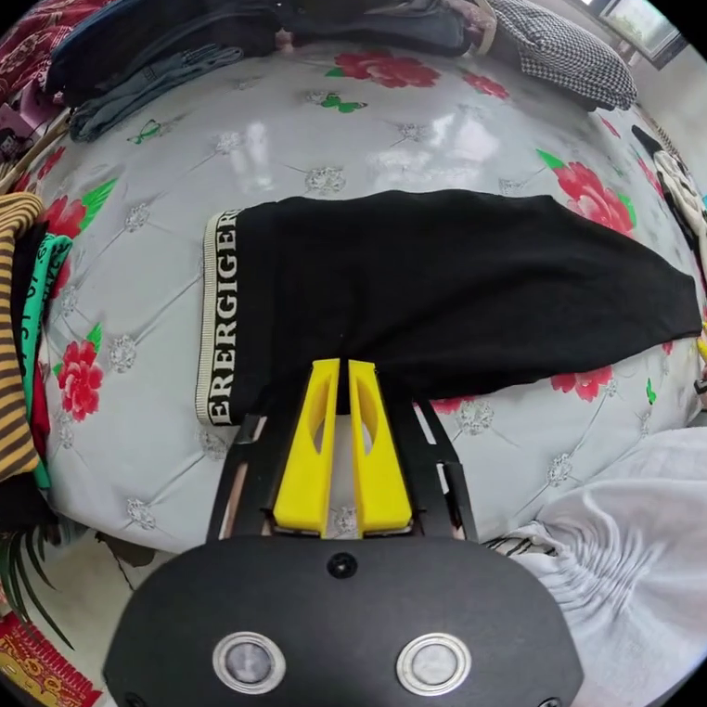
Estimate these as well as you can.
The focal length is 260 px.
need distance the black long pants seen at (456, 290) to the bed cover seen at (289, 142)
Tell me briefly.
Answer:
approx 20.0 cm
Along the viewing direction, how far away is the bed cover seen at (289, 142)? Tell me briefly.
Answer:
It's about 19.1 cm away.
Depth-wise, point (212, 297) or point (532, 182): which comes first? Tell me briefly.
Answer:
The nearer one is point (212, 297).
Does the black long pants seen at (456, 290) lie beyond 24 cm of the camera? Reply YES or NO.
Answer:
NO
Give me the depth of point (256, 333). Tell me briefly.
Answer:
Roughly 16.2 cm.
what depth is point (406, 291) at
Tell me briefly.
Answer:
Close to 17.7 cm.
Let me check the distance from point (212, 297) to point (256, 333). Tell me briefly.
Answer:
The distance is about 3.9 cm.
